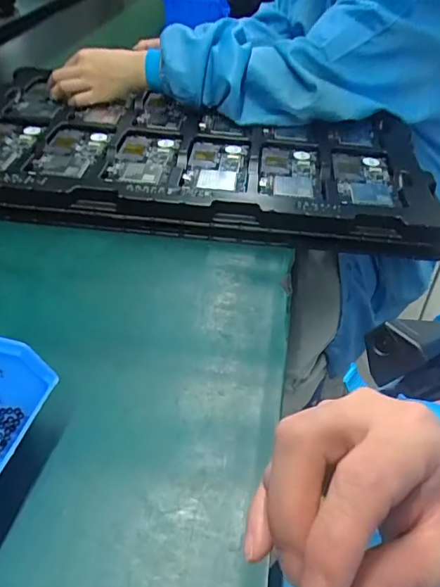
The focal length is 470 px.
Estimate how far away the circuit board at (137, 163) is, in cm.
53.7
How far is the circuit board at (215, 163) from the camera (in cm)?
53.4
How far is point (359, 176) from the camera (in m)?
0.530
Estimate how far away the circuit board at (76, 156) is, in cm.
53.6
